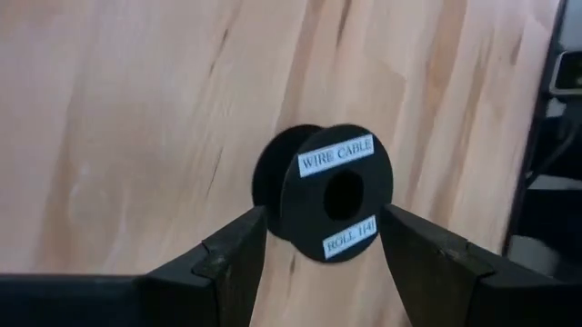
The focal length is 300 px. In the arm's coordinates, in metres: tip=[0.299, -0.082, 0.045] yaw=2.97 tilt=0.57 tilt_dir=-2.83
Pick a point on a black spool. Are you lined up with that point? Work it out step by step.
Black spool: at (336, 193)
Spot straight below the gripper: (291, 205)
Gap right in the image ≈ 0.029 m
Gap up in the image ≈ 0.001 m
Image right, in the arm's axes = (cos(yaw), sin(yaw)) = (cos(2.97), sin(2.97)) = (-0.985, 0.171)
Image up, in the arm's axes = (-sin(yaw), cos(yaw)) = (-0.171, -0.985)
Move = gap right × image right + gap up × image up = 0.029 × (-0.985, 0.171) + 0.001 × (-0.171, -0.985) = (-0.029, 0.004) m
Target = tip + move = (0.299, -0.082) + (-0.029, 0.004) = (0.270, -0.078) m
Length of the move = √((-0.029)² + 0.004²) = 0.029 m
Lined up (within 0.02 m)? 0.029 ≥ 0.02, so no
